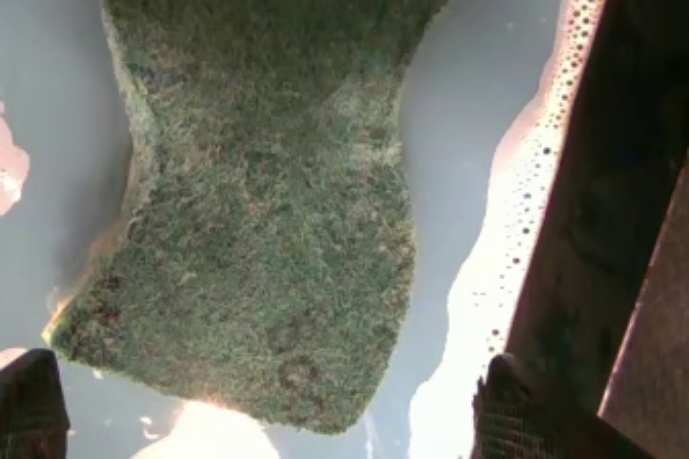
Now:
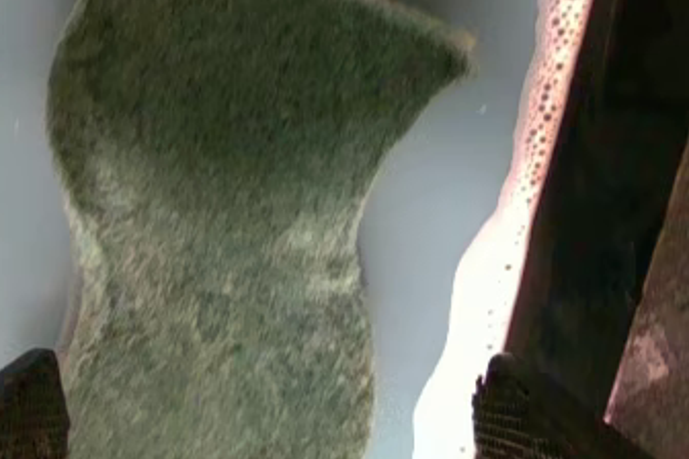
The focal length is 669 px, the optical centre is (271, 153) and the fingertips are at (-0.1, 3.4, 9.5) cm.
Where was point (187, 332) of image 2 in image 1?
[235, 193]
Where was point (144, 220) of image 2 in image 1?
[193, 82]
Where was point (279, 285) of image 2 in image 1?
[324, 151]
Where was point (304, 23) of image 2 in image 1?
out of view
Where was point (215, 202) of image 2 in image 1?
[264, 60]
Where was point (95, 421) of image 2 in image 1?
[144, 281]
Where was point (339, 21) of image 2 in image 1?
out of view
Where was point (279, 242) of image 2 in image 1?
[326, 106]
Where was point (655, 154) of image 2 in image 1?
out of view
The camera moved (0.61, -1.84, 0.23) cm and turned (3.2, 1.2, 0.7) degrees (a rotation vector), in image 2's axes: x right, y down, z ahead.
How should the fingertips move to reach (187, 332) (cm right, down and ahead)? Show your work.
Same point in image 1: (235, 193)
Lens distortion: small
Without the rotation = (235, 193) rotated by (-3.2, -1.2, -0.7) degrees = (221, 231)
Disparity in y = 231 - 332 = -101 px
Pixels from centre = 231 - 153 = 78 px
Depth = (focal length * move down - pixels from centre * move ahead) / disparity = (669 * (-1.84) - 78 * 0.23) / (-101) = (-1230.96 - 17.94) / (-101) = -1248.9 / (-101) = 12.4 cm
Right of the camera = (x - centre x) * depth / focal length = (187 - 271) * 12.4 / 669 = -1.6 cm
Down from the camera = (y - centre y) * depth / focal length = (332 - 153) * 12.4 / 669 = 3.3 cm
From the fingertips = (right, down, depth) - fingertips = (-1.6, 3.3, 12.4) - (-0.1, 3.4, 9.5) = (-1.5, -0.1, 2.9) cm
Between the fingers? no
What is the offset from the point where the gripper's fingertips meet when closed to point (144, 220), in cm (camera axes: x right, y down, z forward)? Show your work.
Same point in image 1: (193, 82)
Lens distortion: small
Without the rotation = (193, 82) rotated by (-3.2, -1.2, -0.7) degrees = (178, 121)
Disparity in y = 121 - 220 = -99 px
Pixels from centre = 121 - 153 = -32 px
Depth = (focal length * move down - pixels from centre * move ahead) / disparity = (669 * (-1.84) - (-32) * 0.23) / (-99) = (-1230.96 - (-7.36)) / (-99) = -1223.6 / (-99) = 12.4 cm
Right of the camera = (x - centre x) * depth / focal length = (144 - 271) * 12.4 / 669 = -2.4 cm
Down from the camera = (y - centre y) * depth / focal length = (220 - 153) * 12.4 / 669 = 1.2 cm
From the fingertips = (right, down, depth) - fingertips = (-2.4, 1.2, 12.4) - (-0.1, 3.4, 9.5) = (-2.3, -2.2, 2.9) cm
Between the fingers? no
